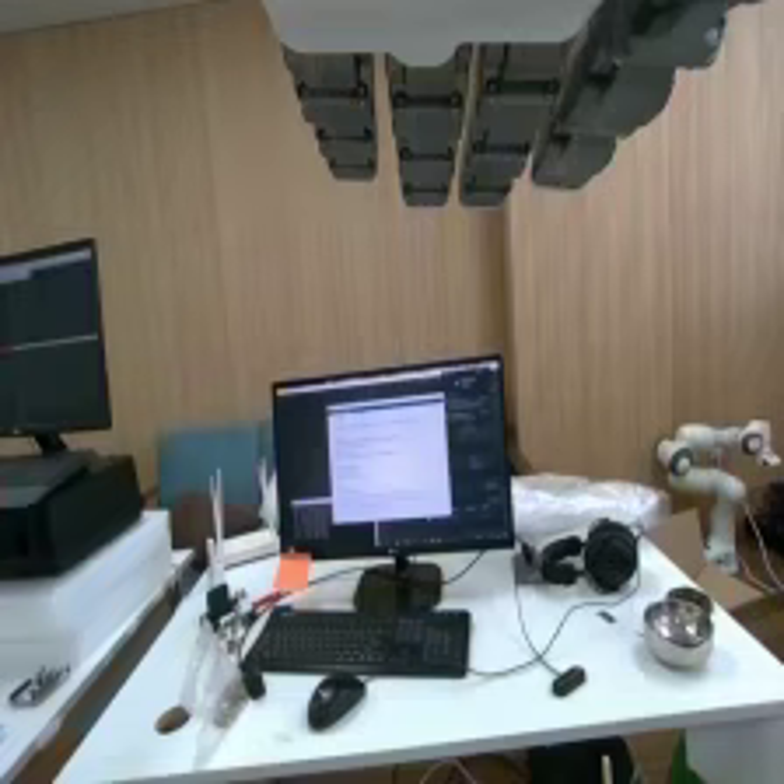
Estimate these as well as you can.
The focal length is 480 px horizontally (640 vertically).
Q: the metal bowl vs the monitor, which is further away
1) the metal bowl
2) the monitor
A: 2)
Q: Roughly how far is the metal bowl from the keyboard in the actual scene?
1) 35.2 centimeters
2) 58.5 centimeters
A: 2)
Q: Distance from the monitor to the white worktop?
1) 46.7 centimeters
2) 82.7 centimeters
3) 146.3 centimeters
A: 1)
Q: open gripper how much for the metal bowl?
1) 19.8 centimeters
2) 5.3 centimeters
3) 38.3 centimeters
4) 10.3 centimeters
A: 4)
